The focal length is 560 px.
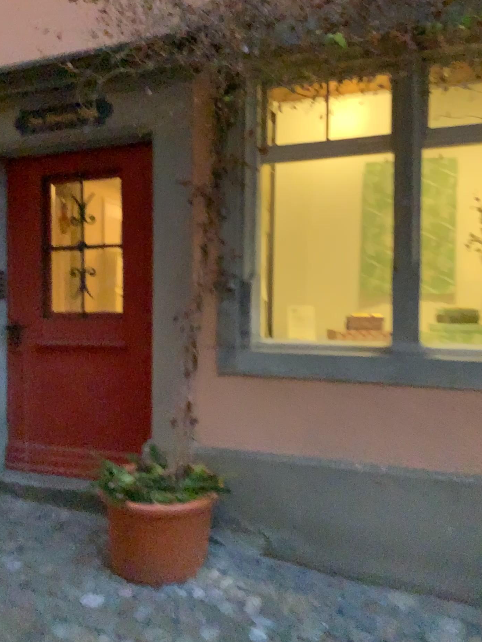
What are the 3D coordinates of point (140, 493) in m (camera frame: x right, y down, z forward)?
(-0.43, 0.74, 2.41)

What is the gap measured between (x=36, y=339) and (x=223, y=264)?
139 centimetres

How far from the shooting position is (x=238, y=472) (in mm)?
2684

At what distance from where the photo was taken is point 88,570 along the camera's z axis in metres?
2.39

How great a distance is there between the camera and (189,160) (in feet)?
9.01

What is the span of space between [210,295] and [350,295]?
3.30 feet

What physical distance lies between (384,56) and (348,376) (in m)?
1.42

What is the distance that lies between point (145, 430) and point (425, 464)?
4.93ft

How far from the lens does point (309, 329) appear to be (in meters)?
3.33

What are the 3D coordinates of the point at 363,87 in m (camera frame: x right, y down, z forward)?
(0.72, -1.37, 3.26)

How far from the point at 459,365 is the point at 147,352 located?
5.29 ft

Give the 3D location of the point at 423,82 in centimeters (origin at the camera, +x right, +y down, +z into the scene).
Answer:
(81, -106, 246)

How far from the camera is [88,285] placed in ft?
15.1

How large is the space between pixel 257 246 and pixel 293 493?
123 centimetres

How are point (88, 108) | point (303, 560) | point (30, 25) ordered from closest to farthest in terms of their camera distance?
point (303, 560) < point (88, 108) < point (30, 25)

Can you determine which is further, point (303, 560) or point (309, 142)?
point (309, 142)

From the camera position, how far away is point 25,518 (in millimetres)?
2876

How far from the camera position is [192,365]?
9.02 ft

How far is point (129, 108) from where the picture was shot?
2.89 meters

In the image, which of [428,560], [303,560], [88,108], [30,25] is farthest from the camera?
[30,25]

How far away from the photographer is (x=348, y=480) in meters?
2.50

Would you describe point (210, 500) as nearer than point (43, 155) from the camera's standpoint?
Yes

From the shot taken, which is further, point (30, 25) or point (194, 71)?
point (30, 25)
